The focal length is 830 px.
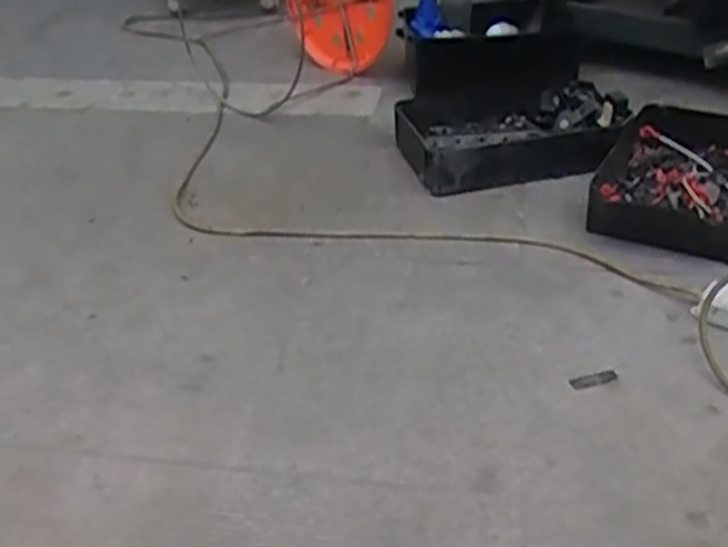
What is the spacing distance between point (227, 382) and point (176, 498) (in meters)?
0.185

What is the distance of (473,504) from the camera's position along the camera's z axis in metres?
0.821

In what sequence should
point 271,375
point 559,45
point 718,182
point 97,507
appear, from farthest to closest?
1. point 559,45
2. point 718,182
3. point 271,375
4. point 97,507

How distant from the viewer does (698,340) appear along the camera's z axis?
3.287 ft

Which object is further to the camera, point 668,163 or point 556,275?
point 668,163

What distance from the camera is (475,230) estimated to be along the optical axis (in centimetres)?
127.6

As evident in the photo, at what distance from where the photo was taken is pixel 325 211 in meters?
1.334

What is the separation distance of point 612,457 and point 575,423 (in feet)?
0.196

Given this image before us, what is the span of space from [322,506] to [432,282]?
0.428 meters

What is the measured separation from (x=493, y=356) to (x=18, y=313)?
596 millimetres

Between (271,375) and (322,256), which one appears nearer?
(271,375)

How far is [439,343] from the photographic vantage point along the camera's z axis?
3.402 feet

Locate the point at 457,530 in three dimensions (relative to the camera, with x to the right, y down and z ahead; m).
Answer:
(0.090, 0.246, 0.795)

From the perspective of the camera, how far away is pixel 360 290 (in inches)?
44.54

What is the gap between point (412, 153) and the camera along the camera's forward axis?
4.946 ft

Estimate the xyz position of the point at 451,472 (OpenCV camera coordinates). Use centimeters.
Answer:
(9.0, 20.4, 85.4)

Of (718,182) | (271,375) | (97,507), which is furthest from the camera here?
(718,182)

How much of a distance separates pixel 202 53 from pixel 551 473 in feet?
4.896

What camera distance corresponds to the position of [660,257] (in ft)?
3.927

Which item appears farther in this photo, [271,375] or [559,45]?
[559,45]

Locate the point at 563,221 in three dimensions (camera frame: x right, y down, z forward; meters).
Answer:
(0.307, -0.080, 1.279)

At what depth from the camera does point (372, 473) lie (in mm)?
863

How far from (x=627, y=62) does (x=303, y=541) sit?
1.340 meters
